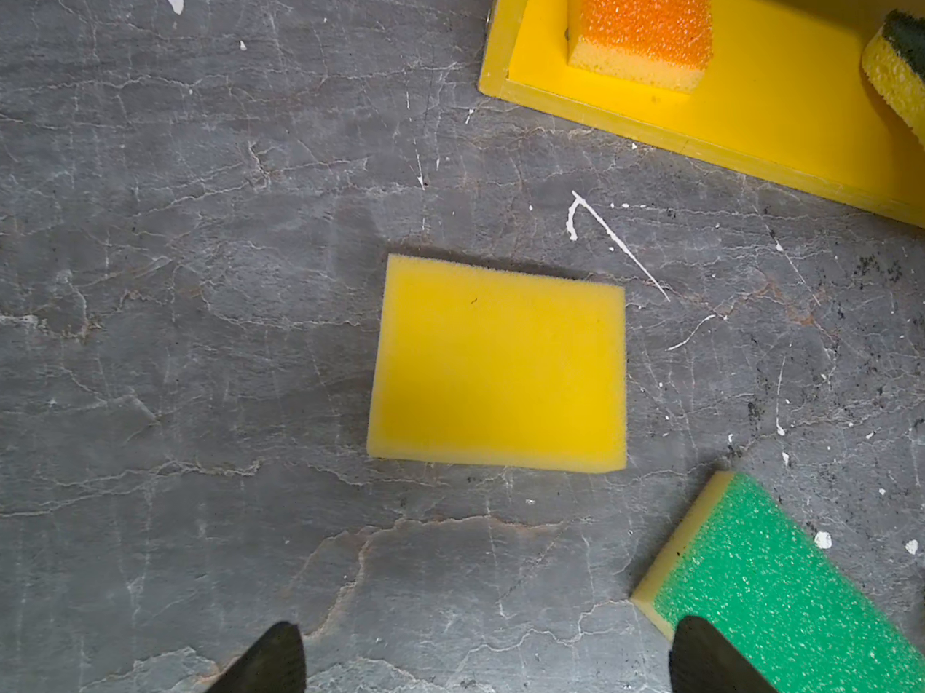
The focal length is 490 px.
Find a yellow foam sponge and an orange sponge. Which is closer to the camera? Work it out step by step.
Yellow foam sponge: at (502, 351), depth: about 18.7 cm
Orange sponge: at (639, 5), depth: about 24.0 cm
Comparison: 18.7 < 24.0
Closer to the camera: yellow foam sponge
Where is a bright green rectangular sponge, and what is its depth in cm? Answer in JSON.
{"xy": [741, 569], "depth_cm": 19.9}
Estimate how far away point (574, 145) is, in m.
0.25
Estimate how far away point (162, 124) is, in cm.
21.1
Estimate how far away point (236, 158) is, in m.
0.21
